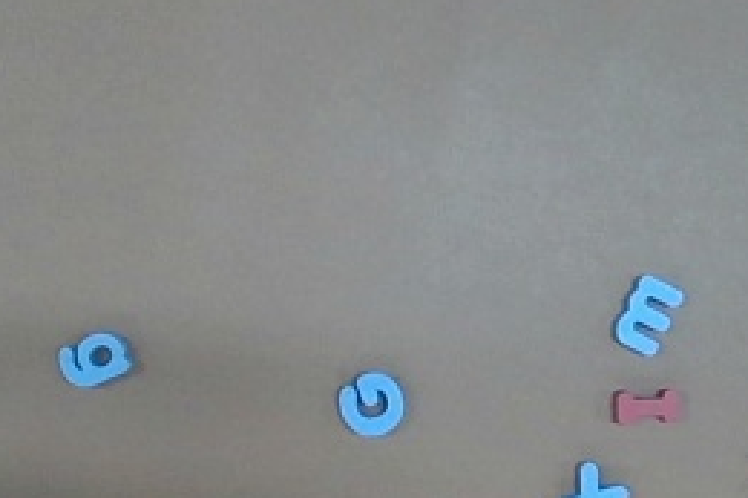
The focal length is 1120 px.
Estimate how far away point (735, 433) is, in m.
0.571
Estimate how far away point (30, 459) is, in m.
0.567
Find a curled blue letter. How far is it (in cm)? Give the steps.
Position in the image: (99, 355)
Edges: (62, 373), (128, 346)
Size in the image = √((128 - 62)² + (373 - 346)²) = 71 px
Real size ≈ 3.7 cm
Depth = focal length × real size / size in the image = 1120 × 3.7 / 71 = 58.4 cm
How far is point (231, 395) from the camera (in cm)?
56.6
